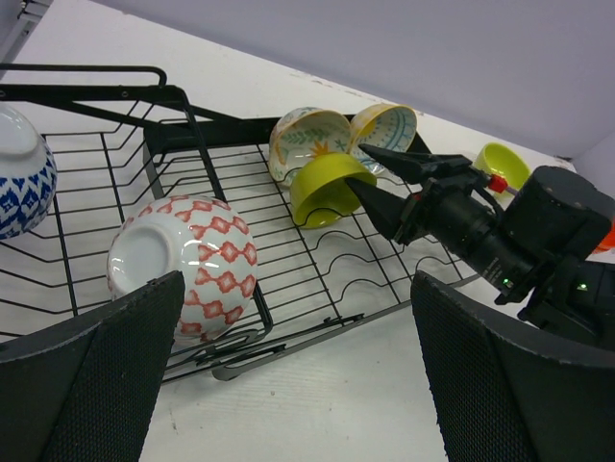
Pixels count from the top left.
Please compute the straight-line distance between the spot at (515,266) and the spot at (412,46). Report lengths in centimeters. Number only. 49.0
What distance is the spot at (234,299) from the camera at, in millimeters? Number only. 258
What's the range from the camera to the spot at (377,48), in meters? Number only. 0.660
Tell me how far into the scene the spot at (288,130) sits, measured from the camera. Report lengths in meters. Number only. 0.494
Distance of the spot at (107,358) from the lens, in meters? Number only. 0.098
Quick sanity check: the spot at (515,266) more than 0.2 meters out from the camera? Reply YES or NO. YES
